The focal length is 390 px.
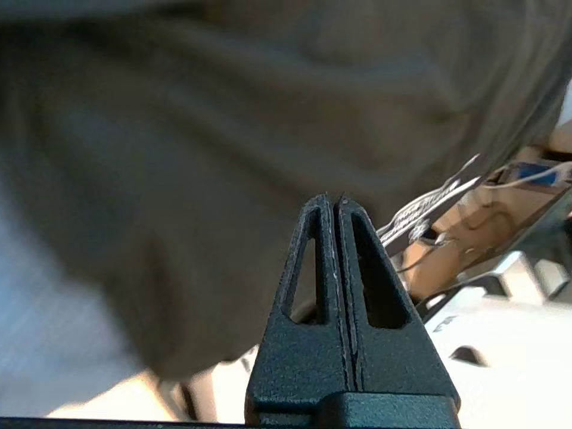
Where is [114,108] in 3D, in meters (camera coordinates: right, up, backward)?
(-0.079, 0.048, -0.180)

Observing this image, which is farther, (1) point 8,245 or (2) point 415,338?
(1) point 8,245

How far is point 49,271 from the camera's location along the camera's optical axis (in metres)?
0.187

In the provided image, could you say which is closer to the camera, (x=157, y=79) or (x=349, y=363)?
(x=349, y=363)

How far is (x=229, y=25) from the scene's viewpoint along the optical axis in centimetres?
19.5

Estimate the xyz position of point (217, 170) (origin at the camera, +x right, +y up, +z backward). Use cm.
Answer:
(-3.8, 2.4, -21.7)

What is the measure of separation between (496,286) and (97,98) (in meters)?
0.491

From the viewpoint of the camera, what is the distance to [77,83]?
168 millimetres

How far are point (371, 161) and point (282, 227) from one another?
8.2cm

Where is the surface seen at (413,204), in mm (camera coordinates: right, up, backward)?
(109, 8, -327)

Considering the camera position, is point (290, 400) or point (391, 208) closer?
point (290, 400)

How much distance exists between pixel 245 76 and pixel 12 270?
146 millimetres

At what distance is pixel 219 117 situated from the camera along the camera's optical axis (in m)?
0.208

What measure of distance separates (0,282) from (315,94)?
7.36 inches

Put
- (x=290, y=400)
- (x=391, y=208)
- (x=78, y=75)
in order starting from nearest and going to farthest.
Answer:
(x=290, y=400) < (x=78, y=75) < (x=391, y=208)

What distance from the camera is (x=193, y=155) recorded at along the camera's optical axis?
0.207 metres

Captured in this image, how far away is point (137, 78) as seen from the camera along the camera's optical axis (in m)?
0.182

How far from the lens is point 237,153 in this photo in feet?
0.722

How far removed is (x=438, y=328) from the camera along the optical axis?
16.73 inches

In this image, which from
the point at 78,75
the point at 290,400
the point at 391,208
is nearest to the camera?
the point at 290,400

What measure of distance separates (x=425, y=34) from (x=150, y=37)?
19.2 cm

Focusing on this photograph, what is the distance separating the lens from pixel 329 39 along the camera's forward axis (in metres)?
0.227

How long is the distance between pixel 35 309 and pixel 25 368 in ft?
0.112
